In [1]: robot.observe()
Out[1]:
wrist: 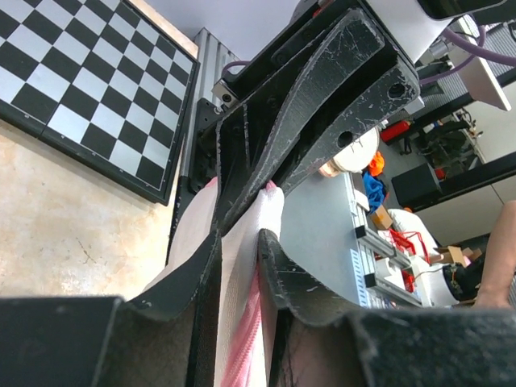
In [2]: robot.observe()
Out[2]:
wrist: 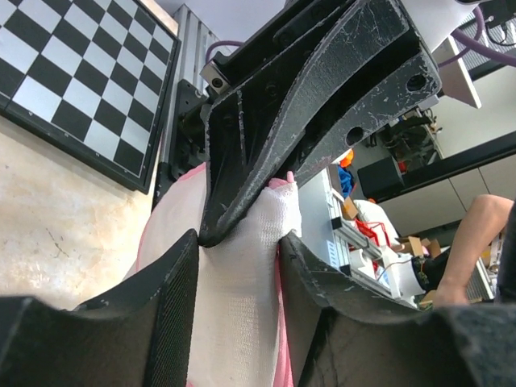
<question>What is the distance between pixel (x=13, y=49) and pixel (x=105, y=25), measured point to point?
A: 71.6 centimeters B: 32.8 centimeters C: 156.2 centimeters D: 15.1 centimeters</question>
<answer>D</answer>
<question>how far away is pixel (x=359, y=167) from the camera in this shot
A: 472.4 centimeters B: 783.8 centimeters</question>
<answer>A</answer>
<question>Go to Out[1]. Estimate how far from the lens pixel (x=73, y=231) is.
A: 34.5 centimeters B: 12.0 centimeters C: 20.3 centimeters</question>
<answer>A</answer>
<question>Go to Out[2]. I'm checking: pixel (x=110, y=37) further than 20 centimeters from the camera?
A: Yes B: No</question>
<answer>A</answer>
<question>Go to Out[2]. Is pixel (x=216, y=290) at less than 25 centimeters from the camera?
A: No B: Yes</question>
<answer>B</answer>
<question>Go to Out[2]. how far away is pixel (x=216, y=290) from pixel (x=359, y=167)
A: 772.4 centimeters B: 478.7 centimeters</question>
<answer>B</answer>
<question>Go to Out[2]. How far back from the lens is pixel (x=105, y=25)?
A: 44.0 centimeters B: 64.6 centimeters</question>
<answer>A</answer>
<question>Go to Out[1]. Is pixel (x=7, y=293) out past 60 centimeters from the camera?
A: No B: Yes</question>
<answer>A</answer>
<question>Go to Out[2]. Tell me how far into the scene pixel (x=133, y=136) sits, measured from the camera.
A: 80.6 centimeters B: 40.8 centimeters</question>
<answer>B</answer>
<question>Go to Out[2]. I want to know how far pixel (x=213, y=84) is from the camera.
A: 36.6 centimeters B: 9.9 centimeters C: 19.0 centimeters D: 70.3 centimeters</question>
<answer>C</answer>
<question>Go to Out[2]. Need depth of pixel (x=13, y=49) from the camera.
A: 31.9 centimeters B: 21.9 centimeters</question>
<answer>A</answer>
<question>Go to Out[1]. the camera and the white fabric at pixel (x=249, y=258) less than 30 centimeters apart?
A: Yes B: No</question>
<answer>A</answer>
